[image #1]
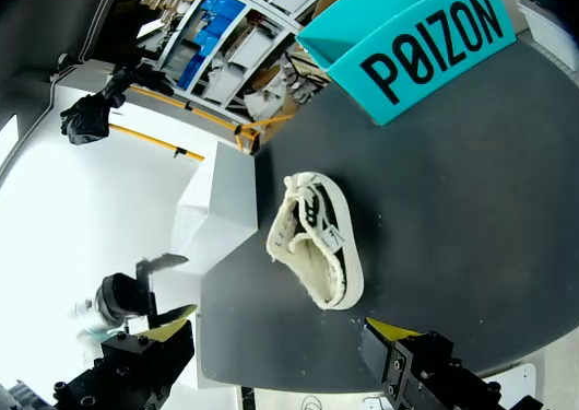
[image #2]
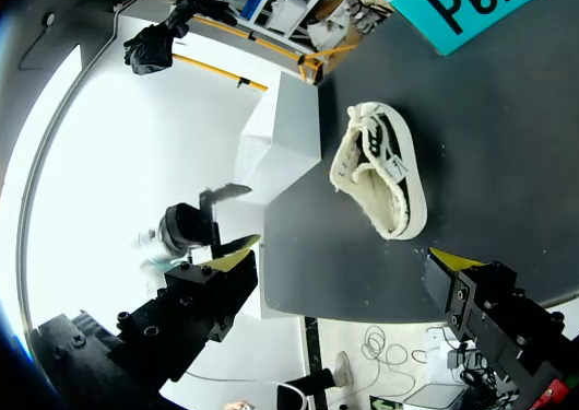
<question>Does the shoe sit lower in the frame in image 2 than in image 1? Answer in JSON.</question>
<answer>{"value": "no"}</answer>
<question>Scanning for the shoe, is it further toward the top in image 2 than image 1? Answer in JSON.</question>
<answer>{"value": "yes"}</answer>
